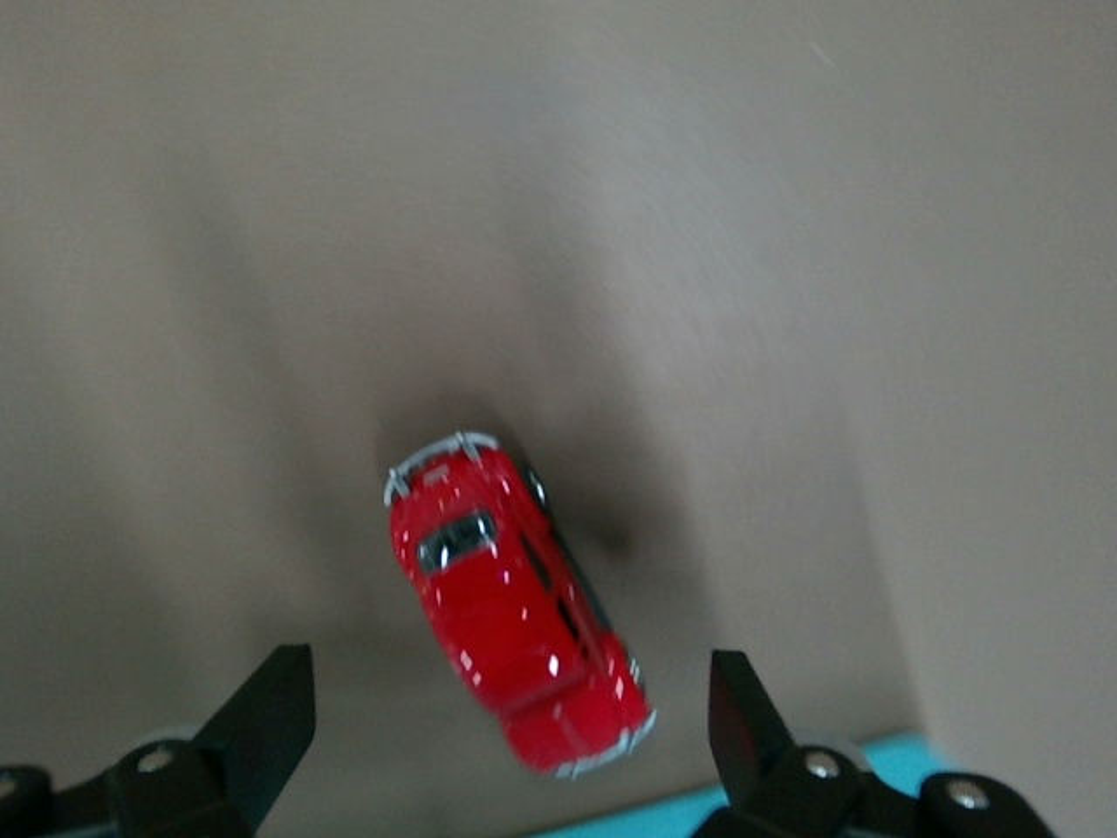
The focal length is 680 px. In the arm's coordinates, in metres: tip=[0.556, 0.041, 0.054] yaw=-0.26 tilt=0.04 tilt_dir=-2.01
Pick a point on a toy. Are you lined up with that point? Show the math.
Toy: pixel (520, 627)
Where the gripper would land: (521, 642)
Offset right in the picture ~ 0.000 m
Offset up in the picture ~ 0.003 m
Picture right, in the arm's axes = (cos(yaw), sin(yaw)) = (cos(-0.26), sin(-0.26)) = (0.966, -0.257)
Picture up, in the arm's axes = (-sin(yaw), cos(yaw)) = (0.257, 0.966)
Move = offset right * picture right + offset up * picture up = 0.000 * (0.966, -0.257) + 0.003 * (0.257, 0.966) = (0.001, 0.003) m
New position = tip + move = (0.556, 0.041) + (0.001, 0.003) = (0.557, 0.044) m
Length of the move = sqrt(0.001**2 + 0.003**2) = 0.003 m
Lined up (within 0.02 m)? 0.003 < 0.02, so yes
